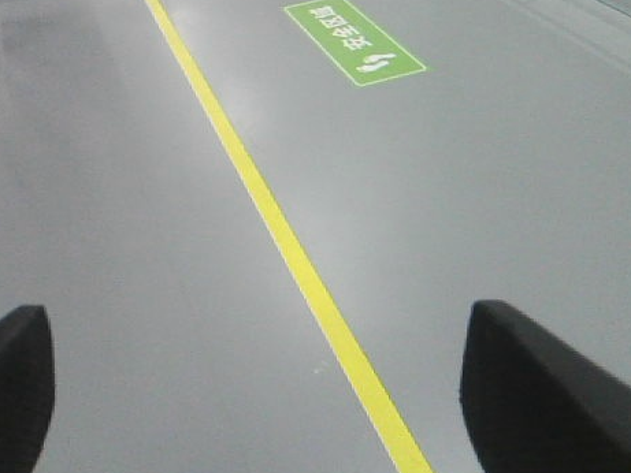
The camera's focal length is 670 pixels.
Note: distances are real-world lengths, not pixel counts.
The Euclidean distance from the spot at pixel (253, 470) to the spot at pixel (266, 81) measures 1.40 meters.
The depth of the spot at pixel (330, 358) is 1.38 meters.
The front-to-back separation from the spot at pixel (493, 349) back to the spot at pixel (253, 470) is 1.09 meters.
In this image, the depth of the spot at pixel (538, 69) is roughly 2.25 meters.
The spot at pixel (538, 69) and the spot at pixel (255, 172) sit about 1.04 meters from each other.
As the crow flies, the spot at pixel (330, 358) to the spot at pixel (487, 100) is 1.11 meters.
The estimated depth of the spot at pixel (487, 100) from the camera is 2.11 meters.
